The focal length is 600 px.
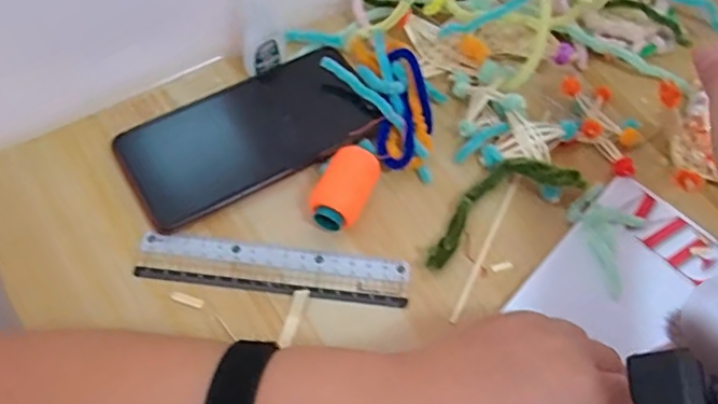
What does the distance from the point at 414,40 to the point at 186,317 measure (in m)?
0.248

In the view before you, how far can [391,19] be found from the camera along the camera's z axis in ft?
1.369

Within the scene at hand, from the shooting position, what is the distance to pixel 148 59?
17.00 inches

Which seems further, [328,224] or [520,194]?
[520,194]

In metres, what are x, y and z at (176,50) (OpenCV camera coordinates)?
(-0.132, -0.110, 0.435)

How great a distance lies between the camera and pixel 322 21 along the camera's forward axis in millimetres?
461

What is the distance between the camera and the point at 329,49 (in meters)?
0.427

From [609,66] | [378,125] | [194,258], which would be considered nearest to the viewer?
[194,258]

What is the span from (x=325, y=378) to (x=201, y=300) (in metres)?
0.109

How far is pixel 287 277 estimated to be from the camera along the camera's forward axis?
1.162ft

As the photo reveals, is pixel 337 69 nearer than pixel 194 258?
No

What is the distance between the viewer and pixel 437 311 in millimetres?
351

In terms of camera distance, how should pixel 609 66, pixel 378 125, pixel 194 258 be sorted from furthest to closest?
pixel 609 66, pixel 378 125, pixel 194 258

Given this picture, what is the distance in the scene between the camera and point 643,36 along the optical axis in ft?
1.476

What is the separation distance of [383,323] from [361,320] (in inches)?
0.52

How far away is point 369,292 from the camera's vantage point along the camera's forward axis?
353mm

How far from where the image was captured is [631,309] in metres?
0.351

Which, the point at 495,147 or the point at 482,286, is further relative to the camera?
the point at 495,147

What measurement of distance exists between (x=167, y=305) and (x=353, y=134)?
155 mm

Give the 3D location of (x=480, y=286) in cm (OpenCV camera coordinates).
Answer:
(7.3, 5.1, 36.0)

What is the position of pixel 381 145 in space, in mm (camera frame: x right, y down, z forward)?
(15, -37, 392)

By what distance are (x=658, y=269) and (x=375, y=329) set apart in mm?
179

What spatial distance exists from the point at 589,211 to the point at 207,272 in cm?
24.1
